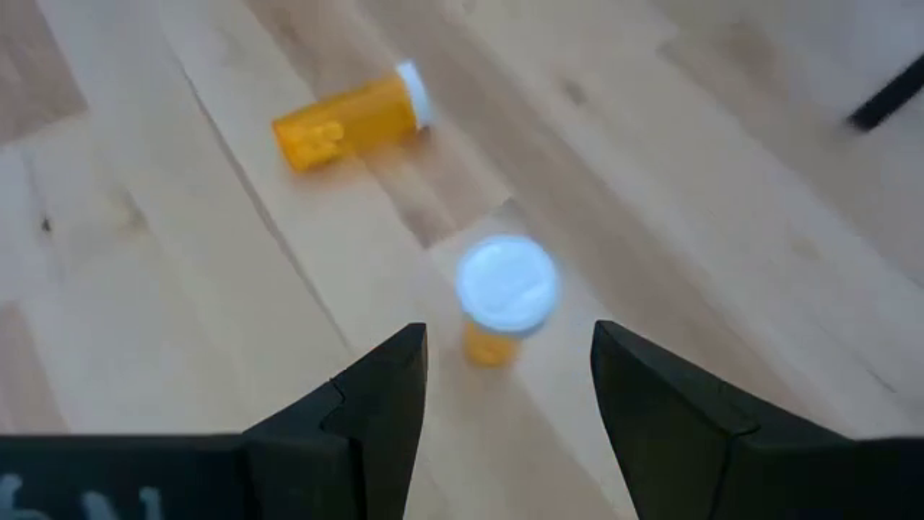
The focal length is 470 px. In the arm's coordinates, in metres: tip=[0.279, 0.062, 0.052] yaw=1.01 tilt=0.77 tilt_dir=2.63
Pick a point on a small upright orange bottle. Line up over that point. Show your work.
Small upright orange bottle: pixel (497, 312)
Spot straight below the gripper: (509, 347)
Error right in the image ~ -0.003 m
Error up in the image ~ 0.006 m
Image right, in the arm's axes = (cos(yaw), sin(yaw)) = (cos(1.01), sin(1.01)) = (0.532, 0.847)
Image up, in the arm's axes = (-sin(yaw), cos(yaw)) = (-0.847, 0.532)
Move = error right * image right + error up * image up = -0.003 * (0.532, 0.847) + 0.006 * (-0.847, 0.532) = (-0.007, 0.001) m
Target = tip + move = (0.279, 0.062) + (-0.007, 0.001) = (0.272, 0.063) m
Distance to move = sqrt((-0.007)**2 + 0.001**2) = 0.007 m
Lined up before moving (within 0.02 m)? 0.007 < 0.02, so yes
